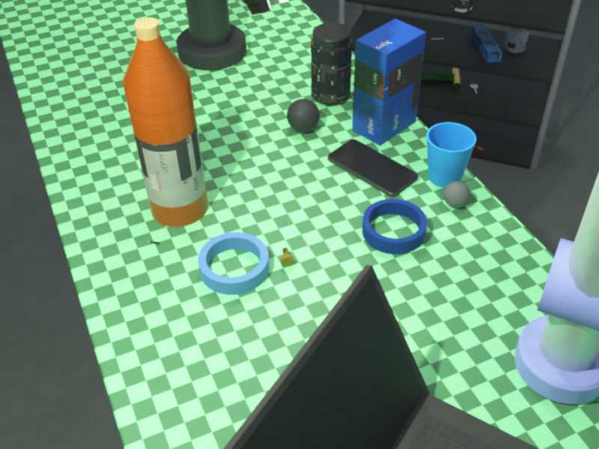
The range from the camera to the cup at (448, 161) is 43 in.
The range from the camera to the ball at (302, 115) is 48 in.
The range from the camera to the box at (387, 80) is 45 in.
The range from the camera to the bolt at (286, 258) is 40 in.
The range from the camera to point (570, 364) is 33 in.
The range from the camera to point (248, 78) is 54 in.
